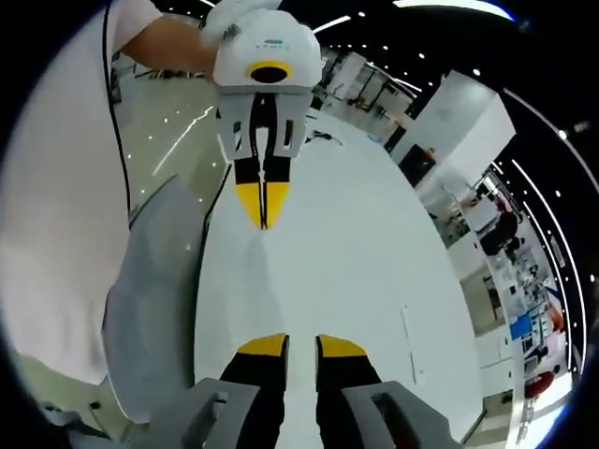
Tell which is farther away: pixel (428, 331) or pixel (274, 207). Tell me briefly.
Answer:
Of pixel (428, 331) and pixel (274, 207), the one with the larger depth is pixel (428, 331).
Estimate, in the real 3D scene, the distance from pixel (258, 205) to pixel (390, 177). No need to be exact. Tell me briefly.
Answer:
Pixel (258, 205) and pixel (390, 177) sit about 121 centimeters from each other.
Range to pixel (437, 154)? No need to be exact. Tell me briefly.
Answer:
The depth of pixel (437, 154) is 211 centimeters.
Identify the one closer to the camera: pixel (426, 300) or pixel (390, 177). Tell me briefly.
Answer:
Between pixel (390, 177) and pixel (426, 300), the nearer to the camera turns out to be pixel (426, 300).
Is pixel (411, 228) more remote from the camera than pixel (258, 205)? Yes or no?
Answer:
yes
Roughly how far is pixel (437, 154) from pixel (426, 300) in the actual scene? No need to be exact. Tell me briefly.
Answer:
The distance from pixel (437, 154) to pixel (426, 300) is 255 centimeters.
